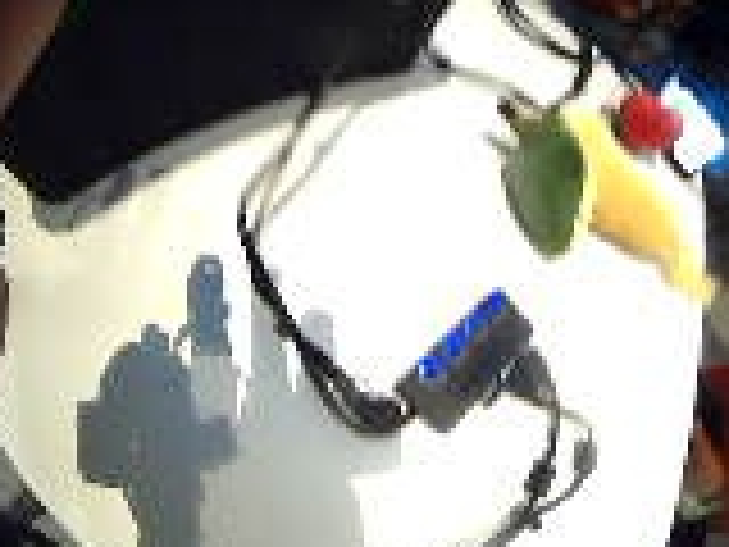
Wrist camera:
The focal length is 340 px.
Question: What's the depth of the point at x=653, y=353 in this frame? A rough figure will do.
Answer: 22 cm

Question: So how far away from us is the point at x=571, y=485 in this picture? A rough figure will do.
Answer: 17 cm

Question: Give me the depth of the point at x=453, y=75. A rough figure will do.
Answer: 29 cm

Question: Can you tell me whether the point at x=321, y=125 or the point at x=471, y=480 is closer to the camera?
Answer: the point at x=471, y=480

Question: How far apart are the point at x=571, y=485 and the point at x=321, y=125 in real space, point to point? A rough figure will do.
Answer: 30 cm

